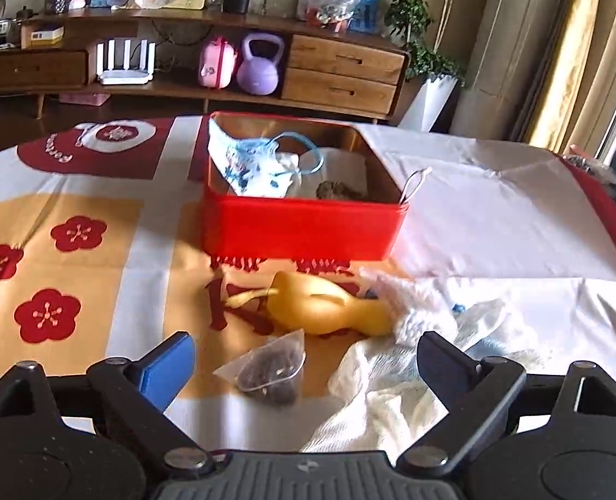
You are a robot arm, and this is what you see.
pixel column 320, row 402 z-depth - 0.250m
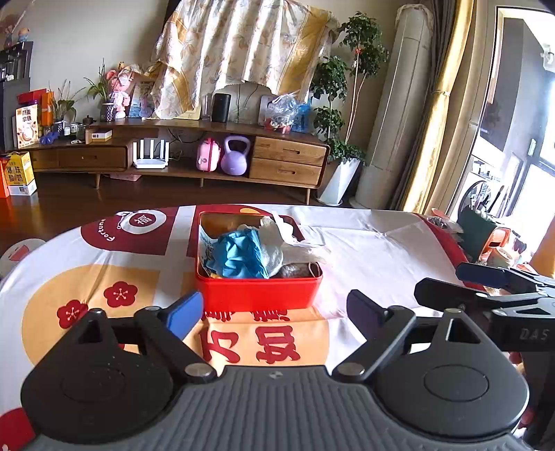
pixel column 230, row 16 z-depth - 1.245m
